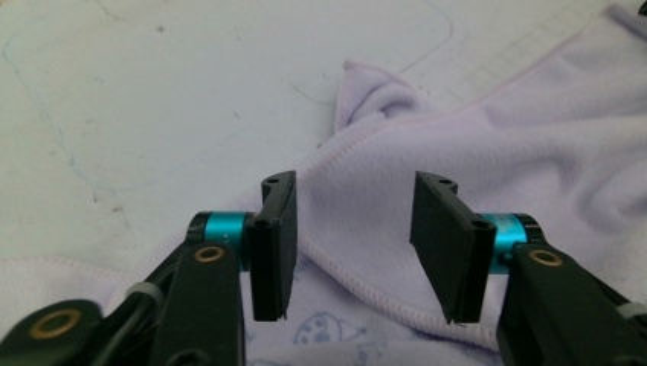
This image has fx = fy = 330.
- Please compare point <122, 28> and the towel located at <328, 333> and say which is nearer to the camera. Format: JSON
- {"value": "towel located at <328, 333>"}
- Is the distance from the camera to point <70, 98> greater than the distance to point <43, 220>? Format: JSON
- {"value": true}
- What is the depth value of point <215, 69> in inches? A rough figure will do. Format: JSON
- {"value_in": 9}
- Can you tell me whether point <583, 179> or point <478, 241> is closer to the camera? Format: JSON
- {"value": "point <478, 241>"}
